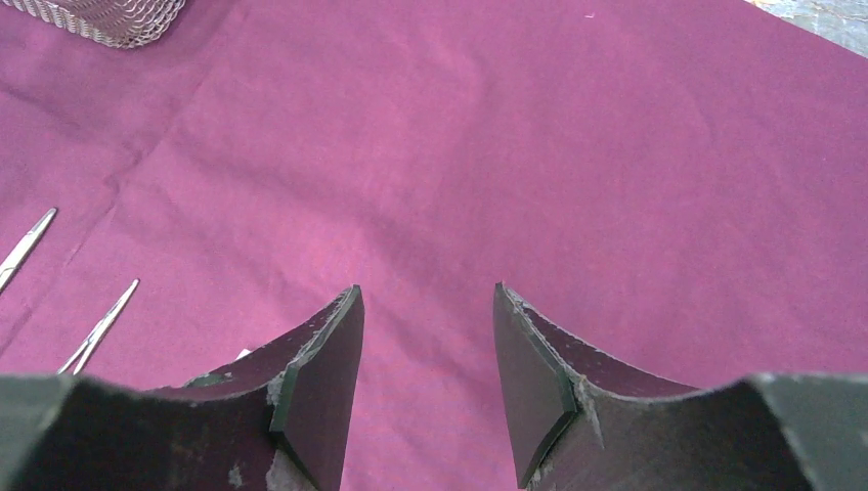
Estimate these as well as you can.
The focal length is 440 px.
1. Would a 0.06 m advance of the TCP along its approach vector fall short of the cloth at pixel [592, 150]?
Yes.
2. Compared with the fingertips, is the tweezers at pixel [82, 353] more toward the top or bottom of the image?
The tweezers at pixel [82, 353] is nearer the bottom of the image than the fingertips.
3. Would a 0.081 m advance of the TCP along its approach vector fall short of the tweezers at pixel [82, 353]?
No.
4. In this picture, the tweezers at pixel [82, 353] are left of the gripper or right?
Looks like left.
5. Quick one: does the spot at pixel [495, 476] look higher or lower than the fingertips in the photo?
In the photo, the spot at pixel [495, 476] appears lower than the fingertips.
